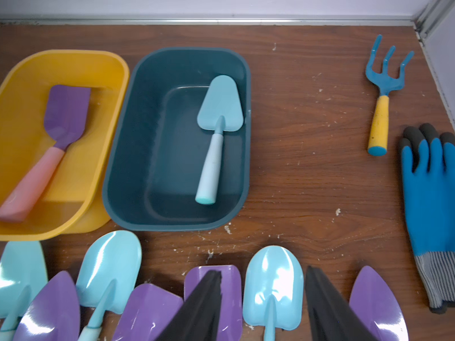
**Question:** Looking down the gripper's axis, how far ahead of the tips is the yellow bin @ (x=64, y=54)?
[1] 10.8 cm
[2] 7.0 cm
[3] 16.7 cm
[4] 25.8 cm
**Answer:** [4] 25.8 cm

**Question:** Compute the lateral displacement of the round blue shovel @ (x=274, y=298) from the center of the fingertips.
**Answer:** Right by 1.7 cm

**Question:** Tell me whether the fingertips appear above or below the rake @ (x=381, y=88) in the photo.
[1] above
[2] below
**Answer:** [2] below

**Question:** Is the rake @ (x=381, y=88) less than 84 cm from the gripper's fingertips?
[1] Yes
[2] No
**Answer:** [1] Yes

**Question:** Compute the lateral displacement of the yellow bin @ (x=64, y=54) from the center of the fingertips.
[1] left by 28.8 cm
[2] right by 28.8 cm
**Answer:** [1] left by 28.8 cm

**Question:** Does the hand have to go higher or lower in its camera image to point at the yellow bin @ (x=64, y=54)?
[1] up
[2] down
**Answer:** [1] up

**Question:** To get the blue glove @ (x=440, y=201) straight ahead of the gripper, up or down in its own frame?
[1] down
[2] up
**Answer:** [1] down

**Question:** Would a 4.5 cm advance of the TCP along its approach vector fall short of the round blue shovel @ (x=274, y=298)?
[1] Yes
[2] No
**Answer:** [1] Yes

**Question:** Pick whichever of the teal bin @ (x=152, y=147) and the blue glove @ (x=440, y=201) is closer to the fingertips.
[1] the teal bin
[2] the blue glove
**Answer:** [1] the teal bin

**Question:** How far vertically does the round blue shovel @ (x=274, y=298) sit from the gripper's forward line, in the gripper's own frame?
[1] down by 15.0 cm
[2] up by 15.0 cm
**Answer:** [1] down by 15.0 cm

